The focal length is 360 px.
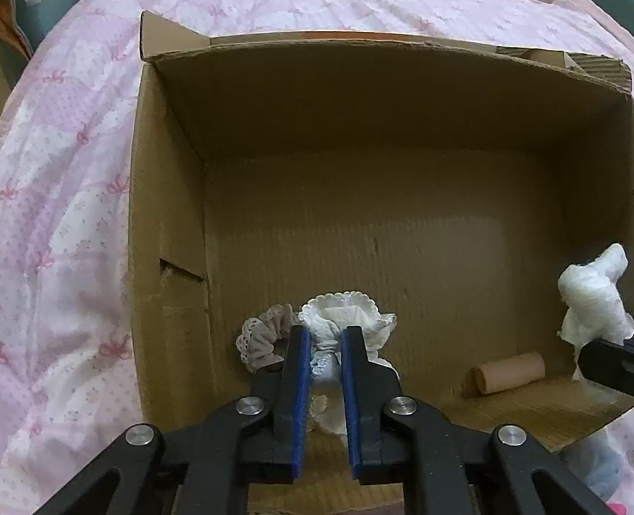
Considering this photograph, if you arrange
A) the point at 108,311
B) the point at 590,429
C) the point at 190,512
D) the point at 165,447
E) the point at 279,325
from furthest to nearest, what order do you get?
the point at 108,311
the point at 279,325
the point at 590,429
the point at 165,447
the point at 190,512

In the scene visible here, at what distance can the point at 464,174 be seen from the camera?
0.776ft

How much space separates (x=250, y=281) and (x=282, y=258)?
2.4cm

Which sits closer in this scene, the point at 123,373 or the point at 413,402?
the point at 413,402

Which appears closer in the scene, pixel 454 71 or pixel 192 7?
pixel 454 71

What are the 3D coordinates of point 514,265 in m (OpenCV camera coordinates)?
(0.141, 0.007, 0.229)

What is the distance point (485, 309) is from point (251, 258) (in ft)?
0.52

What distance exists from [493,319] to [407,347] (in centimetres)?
6.6

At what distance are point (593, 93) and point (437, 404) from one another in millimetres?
219

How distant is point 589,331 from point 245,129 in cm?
20.6

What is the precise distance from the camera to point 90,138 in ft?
0.89

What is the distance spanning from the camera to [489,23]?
499 millimetres

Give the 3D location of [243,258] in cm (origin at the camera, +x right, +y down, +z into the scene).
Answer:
(-4.5, 0.1, 21.7)

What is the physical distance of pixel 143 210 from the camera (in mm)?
121

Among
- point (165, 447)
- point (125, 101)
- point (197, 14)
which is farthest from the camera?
point (197, 14)

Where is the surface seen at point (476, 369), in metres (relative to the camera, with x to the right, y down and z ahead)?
(0.104, 0.074, 0.211)

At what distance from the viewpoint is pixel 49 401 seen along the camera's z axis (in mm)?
179

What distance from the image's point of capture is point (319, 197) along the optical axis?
0.742 ft

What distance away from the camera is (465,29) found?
0.46m

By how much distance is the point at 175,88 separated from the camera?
14.1 cm

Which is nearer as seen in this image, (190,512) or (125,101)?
(190,512)

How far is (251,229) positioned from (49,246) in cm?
16.9

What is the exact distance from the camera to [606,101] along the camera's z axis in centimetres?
15.8
